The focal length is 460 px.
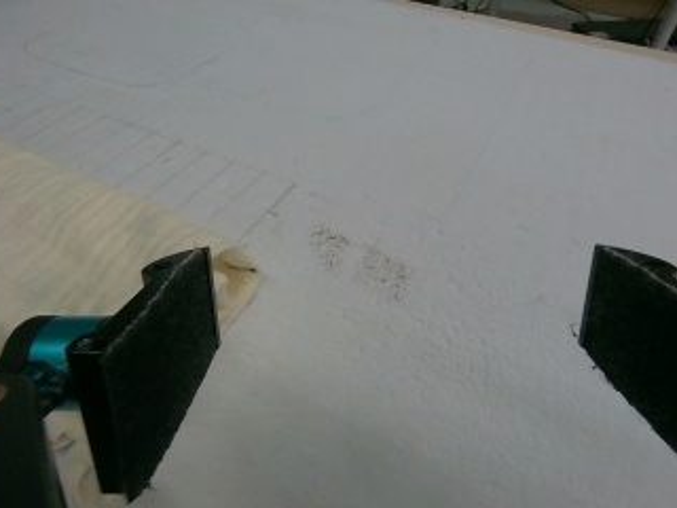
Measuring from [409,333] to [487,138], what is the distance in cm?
14.4

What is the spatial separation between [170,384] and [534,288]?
0.15 meters

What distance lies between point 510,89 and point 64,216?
269mm

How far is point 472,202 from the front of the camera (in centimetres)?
22.4

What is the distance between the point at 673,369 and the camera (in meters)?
0.07

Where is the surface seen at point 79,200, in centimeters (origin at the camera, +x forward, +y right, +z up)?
(18.9, -10.5, 2.2)

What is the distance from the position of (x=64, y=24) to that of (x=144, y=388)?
0.42 metres

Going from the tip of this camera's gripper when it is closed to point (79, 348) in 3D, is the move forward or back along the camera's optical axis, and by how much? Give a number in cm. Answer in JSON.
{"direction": "back", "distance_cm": 4.8}

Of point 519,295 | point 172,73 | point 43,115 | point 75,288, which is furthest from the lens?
point 172,73

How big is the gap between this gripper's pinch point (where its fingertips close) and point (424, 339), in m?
0.07

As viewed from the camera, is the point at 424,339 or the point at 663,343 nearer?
the point at 663,343

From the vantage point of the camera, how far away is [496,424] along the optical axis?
14.8 cm

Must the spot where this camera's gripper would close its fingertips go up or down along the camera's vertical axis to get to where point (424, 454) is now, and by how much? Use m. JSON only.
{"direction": "down", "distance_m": 0.056}

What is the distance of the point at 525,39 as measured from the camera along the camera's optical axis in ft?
1.18

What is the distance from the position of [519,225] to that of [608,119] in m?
0.12

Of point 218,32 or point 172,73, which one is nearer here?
point 172,73

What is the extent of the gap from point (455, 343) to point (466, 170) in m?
0.11

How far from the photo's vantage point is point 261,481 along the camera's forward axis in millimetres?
137

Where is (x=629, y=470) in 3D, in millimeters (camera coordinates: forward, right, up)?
(138, 89, -67)

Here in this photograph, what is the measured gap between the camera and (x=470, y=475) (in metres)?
0.14

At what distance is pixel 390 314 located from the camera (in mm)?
179

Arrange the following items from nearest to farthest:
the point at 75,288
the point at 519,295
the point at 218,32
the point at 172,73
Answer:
the point at 75,288
the point at 519,295
the point at 172,73
the point at 218,32

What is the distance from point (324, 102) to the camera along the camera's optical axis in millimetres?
290

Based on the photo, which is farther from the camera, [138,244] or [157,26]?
[157,26]

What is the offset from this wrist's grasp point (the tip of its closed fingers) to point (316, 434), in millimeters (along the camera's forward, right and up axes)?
(35, -19, -51)

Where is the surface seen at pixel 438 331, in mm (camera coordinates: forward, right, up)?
(173, 38, -29)

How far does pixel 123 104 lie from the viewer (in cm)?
29.0
